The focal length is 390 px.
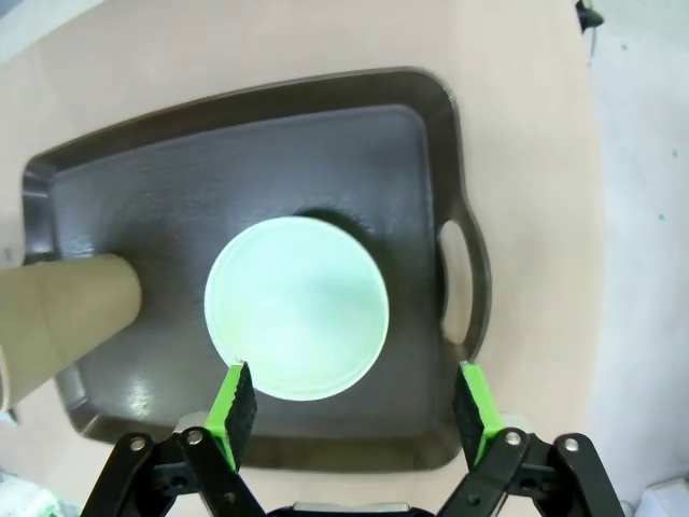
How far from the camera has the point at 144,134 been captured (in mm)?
269

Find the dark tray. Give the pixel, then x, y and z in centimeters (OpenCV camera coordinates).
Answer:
(269, 161), at (-5.5, -7.5, 27.4)

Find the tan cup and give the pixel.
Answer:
(65,323)

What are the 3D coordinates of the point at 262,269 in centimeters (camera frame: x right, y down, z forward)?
(-5.2, 0.3, 24.2)

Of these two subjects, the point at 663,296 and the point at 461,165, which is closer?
the point at 461,165

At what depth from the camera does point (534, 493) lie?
0.286 ft

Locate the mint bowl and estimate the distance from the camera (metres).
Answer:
(295,308), 0.245 metres

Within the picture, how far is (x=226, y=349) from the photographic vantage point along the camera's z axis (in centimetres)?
24.0

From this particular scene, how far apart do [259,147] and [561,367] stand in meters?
0.291

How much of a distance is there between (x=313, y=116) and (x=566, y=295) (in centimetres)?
23.2

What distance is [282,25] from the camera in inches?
10.14

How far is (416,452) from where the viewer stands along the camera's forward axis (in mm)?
284

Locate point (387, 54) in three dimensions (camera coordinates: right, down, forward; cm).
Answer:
(3.0, -15.2, 25.4)

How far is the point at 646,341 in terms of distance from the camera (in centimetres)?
112.9

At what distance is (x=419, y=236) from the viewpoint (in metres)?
0.270

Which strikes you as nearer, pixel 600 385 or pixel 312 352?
pixel 312 352

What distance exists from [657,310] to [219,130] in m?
1.515

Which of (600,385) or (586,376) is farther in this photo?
(600,385)

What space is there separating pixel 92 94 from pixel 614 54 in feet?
4.805

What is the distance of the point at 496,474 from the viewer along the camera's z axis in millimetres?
82
